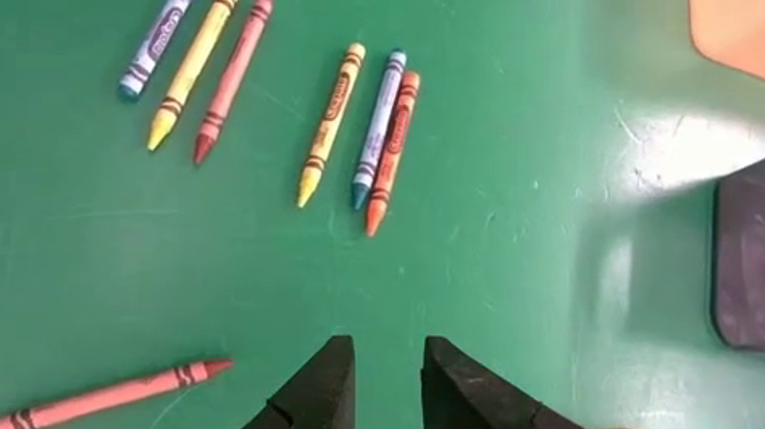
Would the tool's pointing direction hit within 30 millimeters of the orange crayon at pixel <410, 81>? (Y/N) N
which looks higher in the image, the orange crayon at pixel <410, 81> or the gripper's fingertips the orange crayon at pixel <410, 81>
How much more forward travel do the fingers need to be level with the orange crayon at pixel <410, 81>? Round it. 20 centimeters
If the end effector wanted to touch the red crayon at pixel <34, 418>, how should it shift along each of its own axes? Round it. left: 13 centimeters, then down: 6 centimeters, then forward: 7 centimeters
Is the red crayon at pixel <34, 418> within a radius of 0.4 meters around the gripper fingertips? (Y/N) Y
